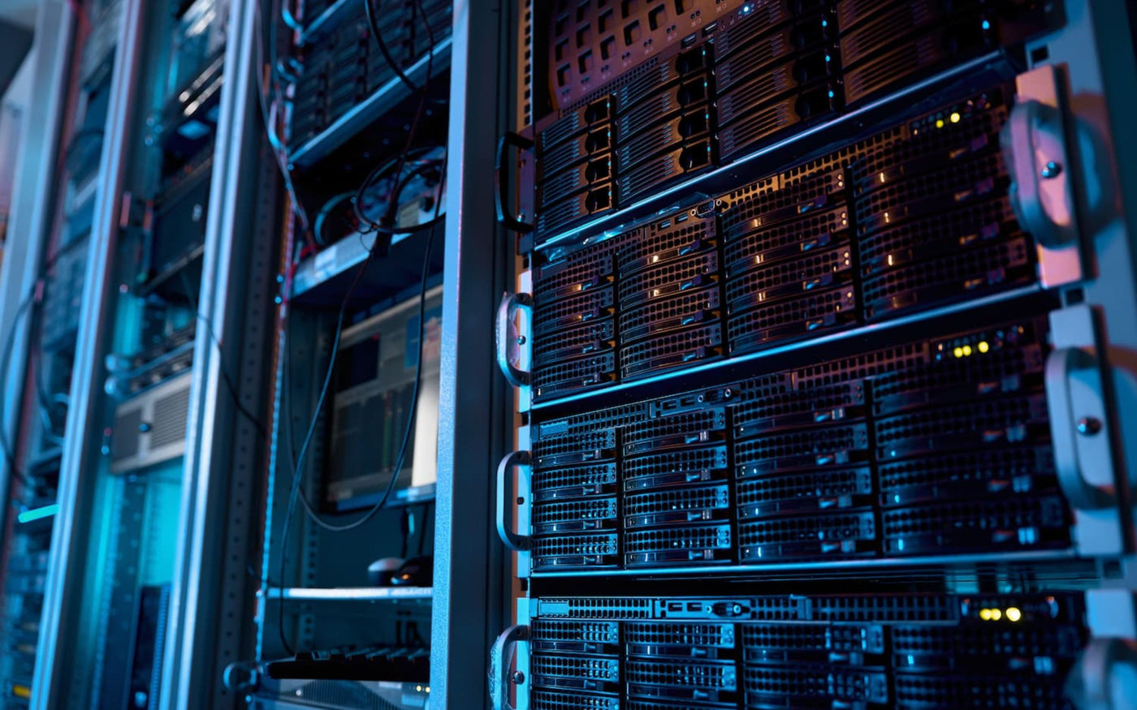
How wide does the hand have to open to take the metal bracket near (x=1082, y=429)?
about 1.3 inches

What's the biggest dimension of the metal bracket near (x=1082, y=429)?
about 5.4 inches

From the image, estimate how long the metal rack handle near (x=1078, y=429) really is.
about 3.6 inches

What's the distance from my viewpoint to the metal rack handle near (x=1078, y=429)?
about 30.3 inches

